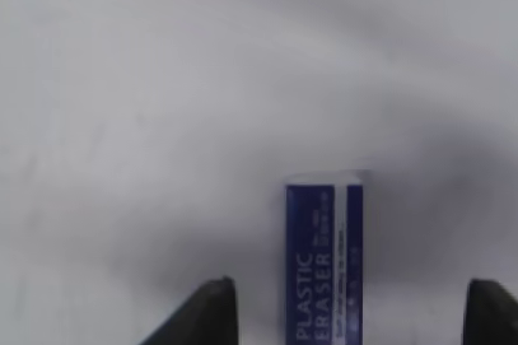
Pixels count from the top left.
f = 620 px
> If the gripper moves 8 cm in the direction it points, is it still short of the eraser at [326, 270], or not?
No
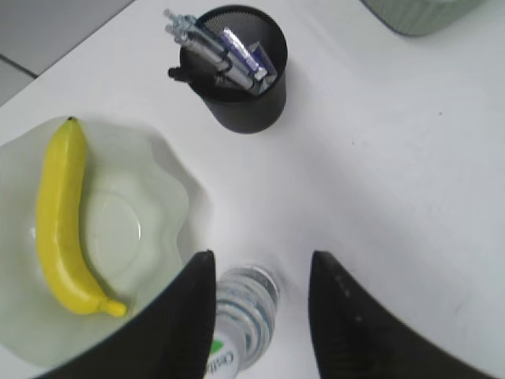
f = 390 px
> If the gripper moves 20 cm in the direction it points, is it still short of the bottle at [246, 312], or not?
No
